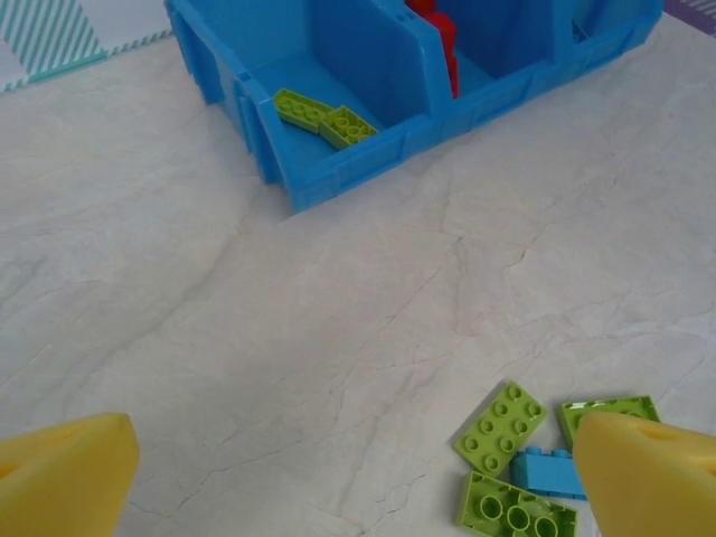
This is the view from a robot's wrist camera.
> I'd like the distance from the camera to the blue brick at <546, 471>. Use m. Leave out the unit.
0.257
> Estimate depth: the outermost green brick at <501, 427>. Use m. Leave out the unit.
0.290
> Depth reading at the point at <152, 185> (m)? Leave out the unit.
0.407
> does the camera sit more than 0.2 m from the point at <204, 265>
Yes.
